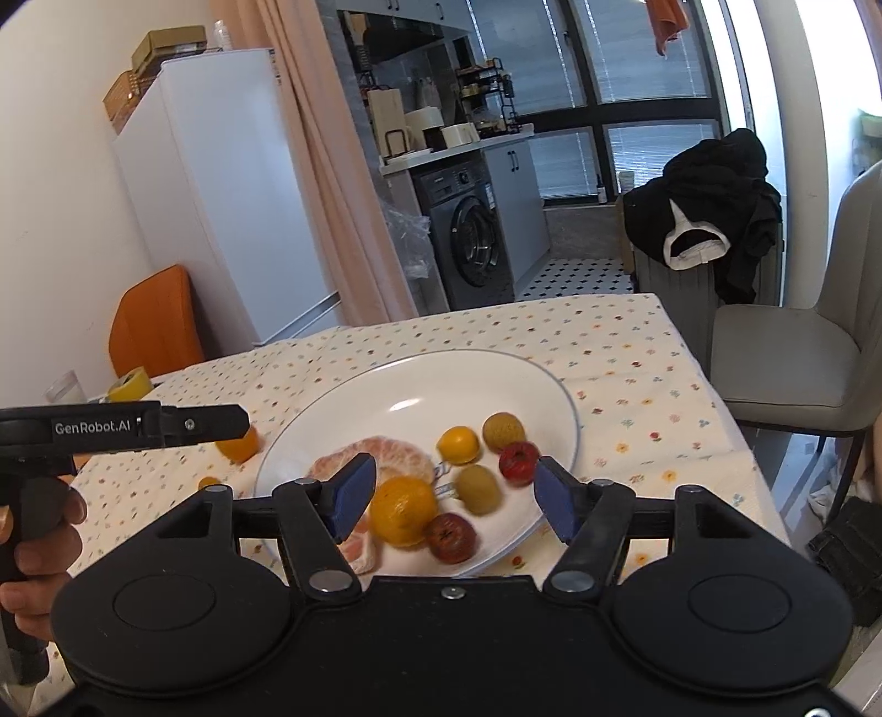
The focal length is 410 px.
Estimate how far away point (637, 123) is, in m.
2.043
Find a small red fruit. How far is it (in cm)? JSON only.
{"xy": [519, 459], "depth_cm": 22.5}
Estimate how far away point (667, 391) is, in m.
0.273
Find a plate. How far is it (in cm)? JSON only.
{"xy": [412, 399], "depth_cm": 31.8}
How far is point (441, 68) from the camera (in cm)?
229.0
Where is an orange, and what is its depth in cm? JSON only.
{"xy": [402, 509], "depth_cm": 20.3}
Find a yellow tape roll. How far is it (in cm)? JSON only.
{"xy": [136, 384], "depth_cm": 50.7}
